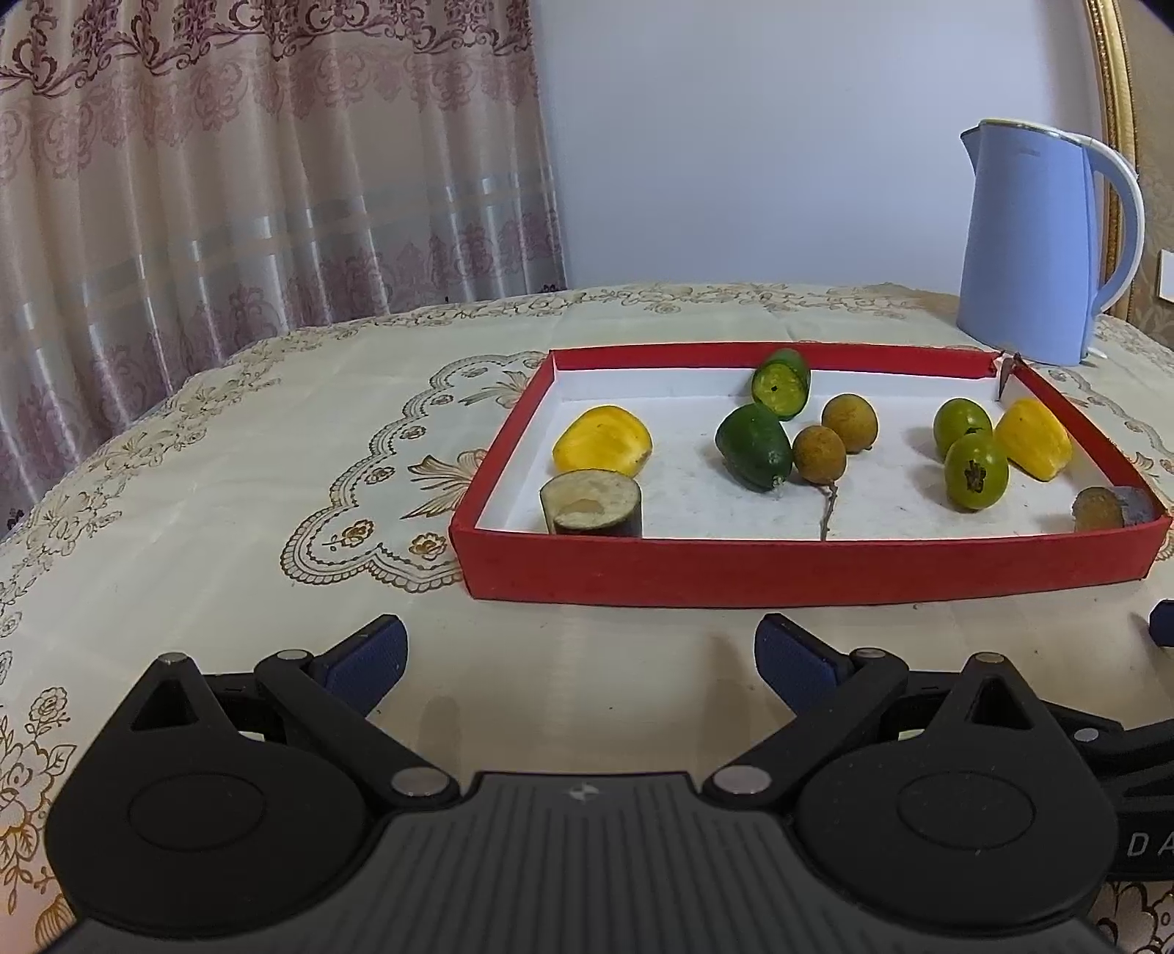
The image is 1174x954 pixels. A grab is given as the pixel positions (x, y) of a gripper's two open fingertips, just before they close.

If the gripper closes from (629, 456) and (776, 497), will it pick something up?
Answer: No

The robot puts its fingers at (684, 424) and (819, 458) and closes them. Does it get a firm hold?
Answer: No

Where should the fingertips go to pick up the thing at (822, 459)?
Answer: [[711, 451], [850, 489]]

